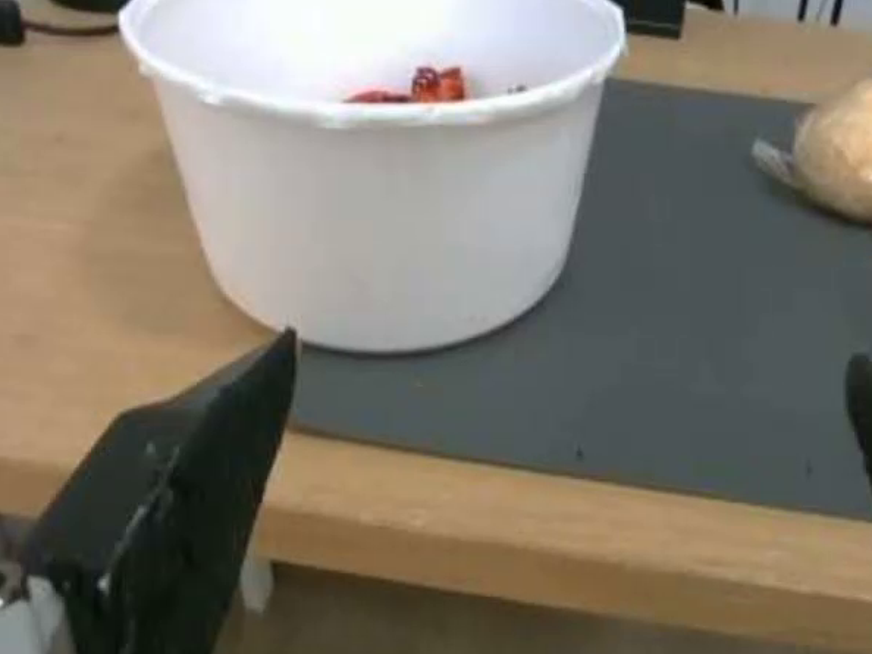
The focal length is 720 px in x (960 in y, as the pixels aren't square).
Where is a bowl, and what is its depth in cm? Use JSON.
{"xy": [373, 196], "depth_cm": 26.6}
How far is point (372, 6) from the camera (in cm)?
43.2
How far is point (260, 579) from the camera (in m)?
1.208
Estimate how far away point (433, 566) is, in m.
0.269
